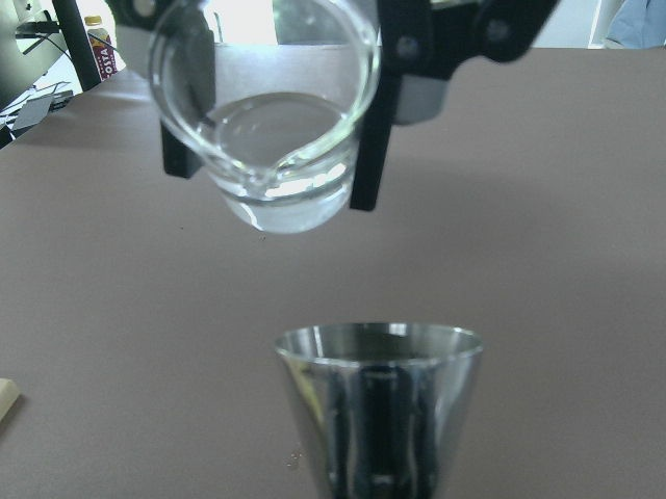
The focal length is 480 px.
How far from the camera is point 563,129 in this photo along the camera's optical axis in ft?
2.38

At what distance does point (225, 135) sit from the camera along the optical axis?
12.3cm

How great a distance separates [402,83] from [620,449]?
0.31 m

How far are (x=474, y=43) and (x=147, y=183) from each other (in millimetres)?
577

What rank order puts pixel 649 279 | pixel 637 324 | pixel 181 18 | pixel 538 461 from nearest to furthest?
pixel 181 18
pixel 538 461
pixel 637 324
pixel 649 279

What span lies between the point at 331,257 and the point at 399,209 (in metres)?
0.12

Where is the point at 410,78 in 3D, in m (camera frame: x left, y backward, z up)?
(-0.019, -0.117, 0.042)

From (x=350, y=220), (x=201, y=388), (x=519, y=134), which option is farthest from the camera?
(x=519, y=134)

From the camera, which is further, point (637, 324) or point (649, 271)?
point (649, 271)

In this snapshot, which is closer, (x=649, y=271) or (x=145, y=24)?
(x=145, y=24)

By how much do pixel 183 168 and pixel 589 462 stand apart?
309 millimetres

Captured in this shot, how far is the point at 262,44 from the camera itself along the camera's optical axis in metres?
0.11

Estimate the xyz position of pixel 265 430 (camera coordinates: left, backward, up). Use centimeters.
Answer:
(4.6, -33.2, -12.3)

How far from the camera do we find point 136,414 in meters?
0.34

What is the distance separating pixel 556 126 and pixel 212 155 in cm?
73.2

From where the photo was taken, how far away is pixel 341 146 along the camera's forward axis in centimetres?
12.1

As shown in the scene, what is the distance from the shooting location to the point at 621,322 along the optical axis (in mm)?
405

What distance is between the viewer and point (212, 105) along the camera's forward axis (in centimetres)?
12.4

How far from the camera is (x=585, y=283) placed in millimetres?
446

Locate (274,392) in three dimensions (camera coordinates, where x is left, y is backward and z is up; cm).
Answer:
(4.4, -35.7, -10.4)

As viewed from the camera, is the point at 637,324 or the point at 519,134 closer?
the point at 637,324

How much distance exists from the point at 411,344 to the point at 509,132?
67.6cm

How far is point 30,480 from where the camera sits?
12.03 inches
